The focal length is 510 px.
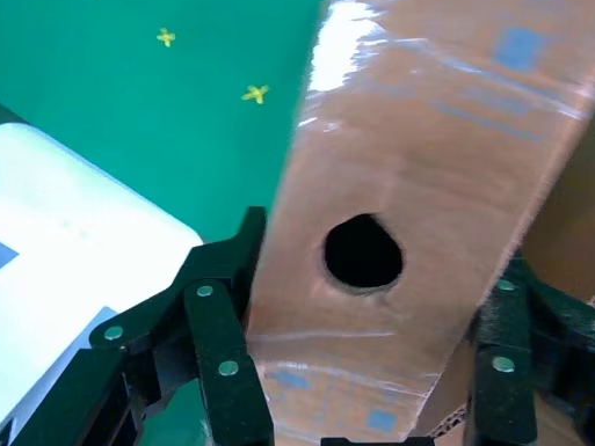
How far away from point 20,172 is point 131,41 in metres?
0.185

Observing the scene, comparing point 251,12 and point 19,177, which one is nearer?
point 251,12

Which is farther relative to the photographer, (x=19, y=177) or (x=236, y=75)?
(x=19, y=177)

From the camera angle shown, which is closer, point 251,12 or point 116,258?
point 251,12

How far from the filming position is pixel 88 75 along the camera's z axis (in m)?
0.392

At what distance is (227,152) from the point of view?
39.7 centimetres

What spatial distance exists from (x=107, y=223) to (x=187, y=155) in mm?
119

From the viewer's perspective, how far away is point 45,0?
1.209 feet

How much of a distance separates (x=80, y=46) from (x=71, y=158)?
0.106 m

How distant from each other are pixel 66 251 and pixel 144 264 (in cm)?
8.2

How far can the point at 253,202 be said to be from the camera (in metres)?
0.414

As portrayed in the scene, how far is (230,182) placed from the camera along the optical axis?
410 mm

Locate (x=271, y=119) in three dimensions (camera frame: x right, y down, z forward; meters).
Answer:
(-0.019, -0.077, 0.376)

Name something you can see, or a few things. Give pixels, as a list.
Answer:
- box (448, 101)

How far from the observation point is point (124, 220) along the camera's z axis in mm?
464

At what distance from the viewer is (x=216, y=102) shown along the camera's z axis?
378 millimetres

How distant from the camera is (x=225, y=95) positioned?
1.227ft

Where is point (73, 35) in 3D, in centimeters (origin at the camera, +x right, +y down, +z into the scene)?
(-16.6, -14.0, 37.7)
